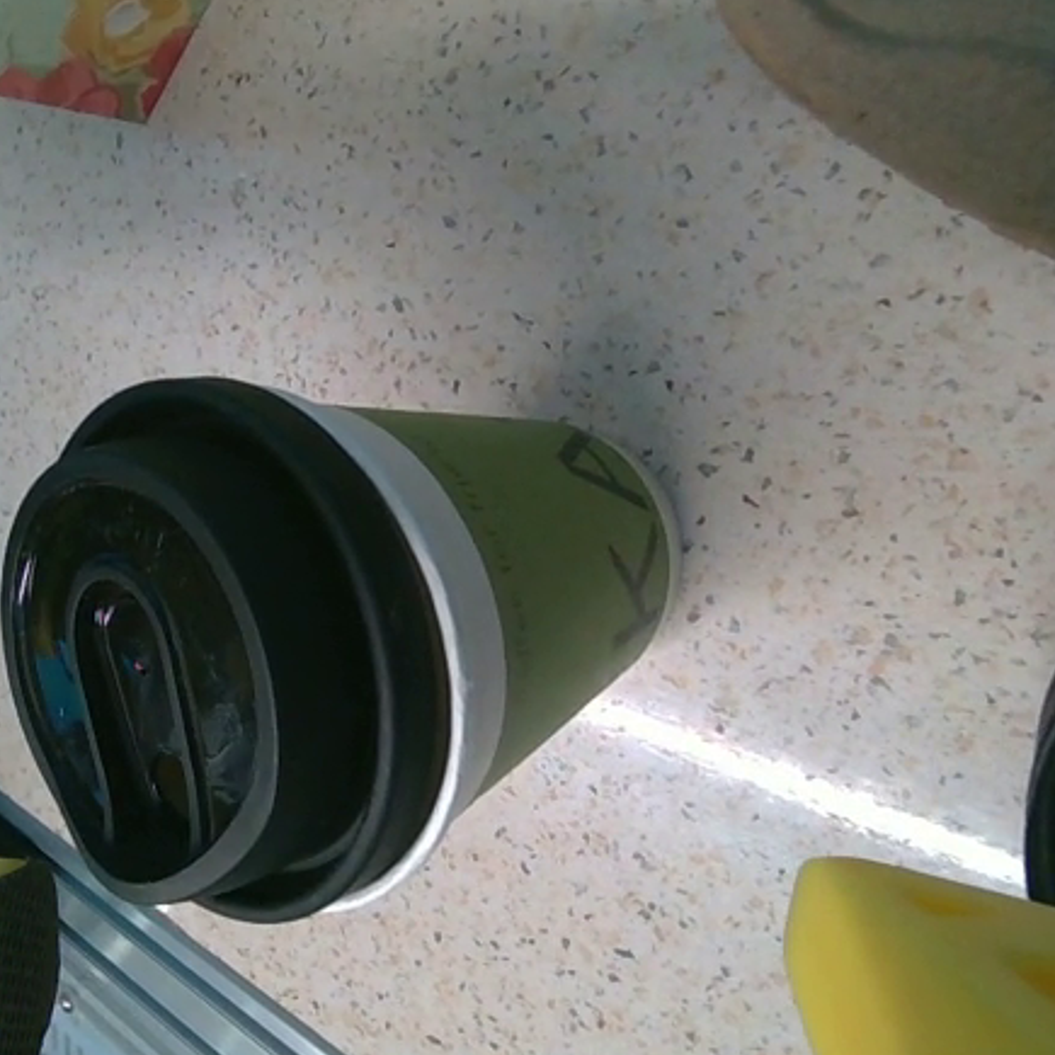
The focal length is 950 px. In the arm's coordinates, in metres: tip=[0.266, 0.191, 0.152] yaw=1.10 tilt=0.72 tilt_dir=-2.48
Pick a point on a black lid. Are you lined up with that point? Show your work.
Black lid: at (204, 542)
Spot straight below the gripper: (827, 617)
Offset right in the image ~ -0.045 m
Offset up in the image ~ 0.030 m
Image right, in the arm's axes = (cos(yaw), sin(yaw)) = (cos(1.10), sin(1.10)) = (0.454, 0.891)
Image up, in the arm's axes = (-sin(yaw), cos(yaw)) = (-0.891, 0.454)
Move = offset right * image right + offset up * image up = -0.045 * (0.454, 0.891) + 0.030 * (-0.891, 0.454) = (-0.047, -0.026) m
Goal = tip + move = (0.266, 0.191) + (-0.047, -0.026) = (0.219, 0.165) m
Distance to move = sqrt((-0.047)**2 + (-0.026)**2) = 0.054 m
Lined up (within 0.02 m)? 0.054 >= 0.02, so no
